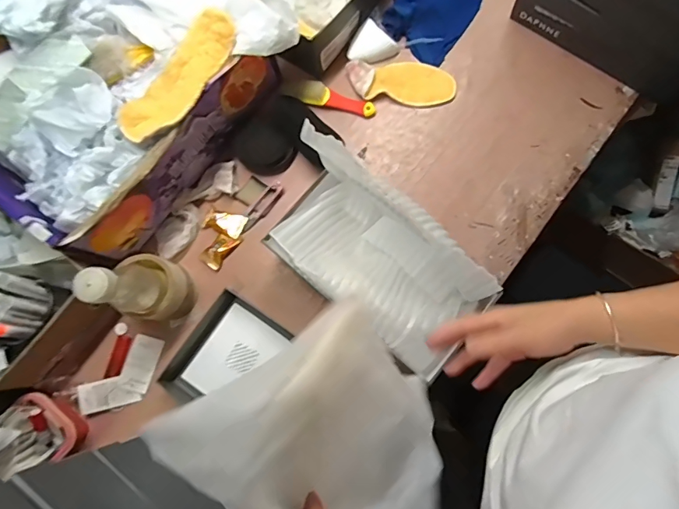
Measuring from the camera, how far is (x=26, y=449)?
0.629 meters

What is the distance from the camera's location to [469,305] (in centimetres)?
53.6

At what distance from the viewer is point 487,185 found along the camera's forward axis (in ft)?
2.204

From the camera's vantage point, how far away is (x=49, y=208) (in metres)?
0.605

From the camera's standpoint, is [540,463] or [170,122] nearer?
[540,463]

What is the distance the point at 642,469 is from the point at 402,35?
702mm

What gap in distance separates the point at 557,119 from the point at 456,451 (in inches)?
35.37

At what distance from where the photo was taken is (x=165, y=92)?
598mm

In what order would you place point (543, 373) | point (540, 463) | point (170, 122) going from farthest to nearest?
1. point (170, 122)
2. point (543, 373)
3. point (540, 463)

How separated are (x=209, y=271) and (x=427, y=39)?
521 mm

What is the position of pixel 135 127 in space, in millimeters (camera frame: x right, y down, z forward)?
(-259, -163, 584)

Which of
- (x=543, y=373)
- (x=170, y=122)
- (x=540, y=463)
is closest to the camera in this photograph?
(x=540, y=463)

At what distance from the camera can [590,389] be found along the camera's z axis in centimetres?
35.5

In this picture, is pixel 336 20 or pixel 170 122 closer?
pixel 170 122

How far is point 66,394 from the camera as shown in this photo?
26.45 inches

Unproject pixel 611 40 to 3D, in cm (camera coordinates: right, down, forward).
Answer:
(42.0, -32.9, 63.2)

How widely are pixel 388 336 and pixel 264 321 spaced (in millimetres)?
201

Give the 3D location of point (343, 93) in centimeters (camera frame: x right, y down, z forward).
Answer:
(0.8, -26.6, 72.1)

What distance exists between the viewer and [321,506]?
15.63 inches

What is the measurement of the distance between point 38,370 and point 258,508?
462 millimetres

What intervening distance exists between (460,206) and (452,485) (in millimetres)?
820

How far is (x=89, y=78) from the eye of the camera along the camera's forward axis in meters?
0.588

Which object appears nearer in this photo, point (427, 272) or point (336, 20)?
point (427, 272)
